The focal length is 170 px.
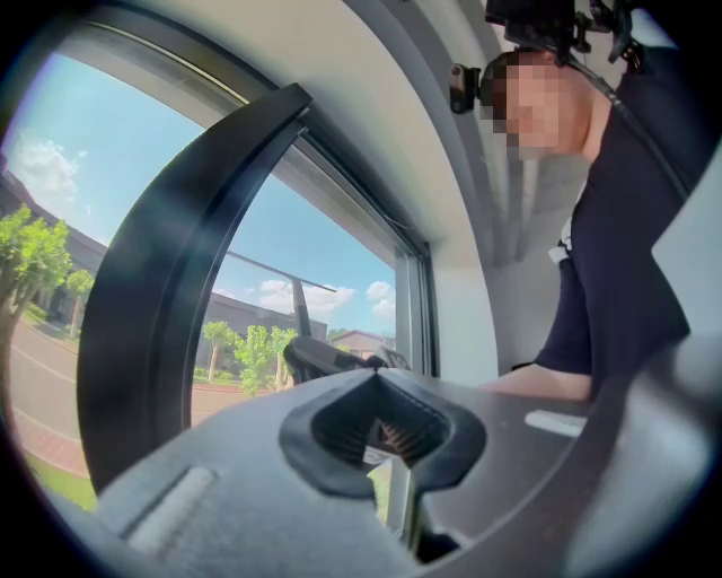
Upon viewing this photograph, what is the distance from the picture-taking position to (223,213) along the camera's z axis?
0.604ft

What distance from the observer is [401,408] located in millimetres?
78

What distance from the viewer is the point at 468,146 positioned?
0.572m

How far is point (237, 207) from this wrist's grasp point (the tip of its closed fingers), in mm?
284

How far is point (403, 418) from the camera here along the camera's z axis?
77 mm

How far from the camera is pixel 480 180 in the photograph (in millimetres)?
718

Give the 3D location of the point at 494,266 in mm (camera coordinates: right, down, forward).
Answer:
(1315, -221, 1487)

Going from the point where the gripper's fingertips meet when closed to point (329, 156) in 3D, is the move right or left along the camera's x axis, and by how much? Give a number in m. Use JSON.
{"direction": "left", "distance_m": 0.108}

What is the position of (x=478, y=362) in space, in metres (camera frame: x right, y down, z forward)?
(0.463, 0.304, 0.589)

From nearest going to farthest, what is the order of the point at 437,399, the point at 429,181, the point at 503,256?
1. the point at 437,399
2. the point at 429,181
3. the point at 503,256

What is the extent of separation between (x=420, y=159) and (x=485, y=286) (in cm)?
58.9

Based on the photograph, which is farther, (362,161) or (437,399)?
(362,161)

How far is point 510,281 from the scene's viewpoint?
135.3 centimetres

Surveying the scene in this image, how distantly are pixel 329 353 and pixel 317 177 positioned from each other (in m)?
0.581

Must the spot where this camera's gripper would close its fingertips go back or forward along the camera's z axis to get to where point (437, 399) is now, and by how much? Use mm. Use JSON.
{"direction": "back", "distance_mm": 43}

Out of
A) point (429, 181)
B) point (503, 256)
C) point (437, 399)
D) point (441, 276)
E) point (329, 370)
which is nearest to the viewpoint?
point (437, 399)

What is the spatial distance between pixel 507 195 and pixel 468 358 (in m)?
0.943

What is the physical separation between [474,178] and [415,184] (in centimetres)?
42.6

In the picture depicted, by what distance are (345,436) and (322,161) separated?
0.594 m

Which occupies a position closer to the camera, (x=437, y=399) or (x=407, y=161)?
(x=437, y=399)

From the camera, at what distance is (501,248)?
1.233 meters

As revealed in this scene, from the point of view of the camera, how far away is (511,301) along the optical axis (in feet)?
4.261

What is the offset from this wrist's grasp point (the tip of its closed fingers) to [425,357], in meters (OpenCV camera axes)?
(0.251, 0.242, 0.571)

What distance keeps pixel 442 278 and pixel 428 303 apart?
0.524 feet

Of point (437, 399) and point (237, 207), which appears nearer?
point (437, 399)

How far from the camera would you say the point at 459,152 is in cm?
61.4

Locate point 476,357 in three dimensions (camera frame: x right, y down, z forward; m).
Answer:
(0.458, 0.284, 0.603)
